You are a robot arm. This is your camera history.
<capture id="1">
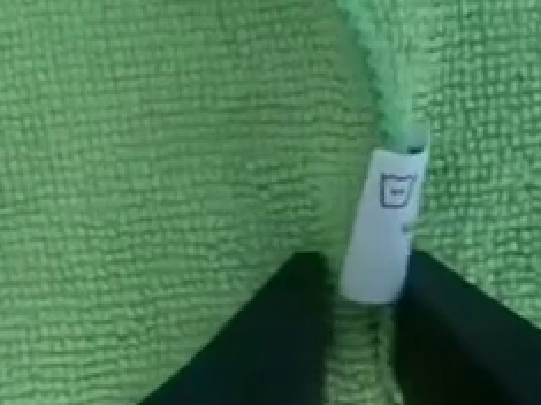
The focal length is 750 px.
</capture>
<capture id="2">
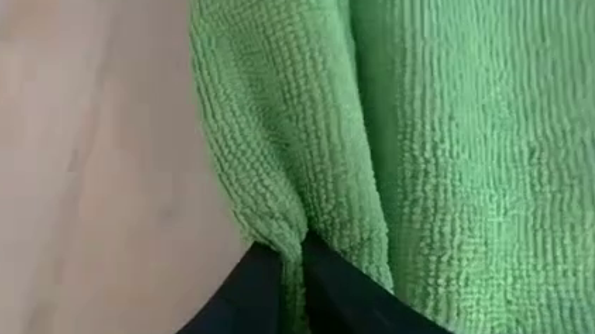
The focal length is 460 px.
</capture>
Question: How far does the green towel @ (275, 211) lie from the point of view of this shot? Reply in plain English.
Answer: Looks like 3.7 inches.

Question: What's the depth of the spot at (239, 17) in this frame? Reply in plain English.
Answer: Its depth is about 4.1 inches.

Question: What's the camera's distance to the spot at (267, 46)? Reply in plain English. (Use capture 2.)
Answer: 4.0 inches.

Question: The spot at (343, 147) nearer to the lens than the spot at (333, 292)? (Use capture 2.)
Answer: No.

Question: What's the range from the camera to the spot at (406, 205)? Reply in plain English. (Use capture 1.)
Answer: About 3.6 inches.

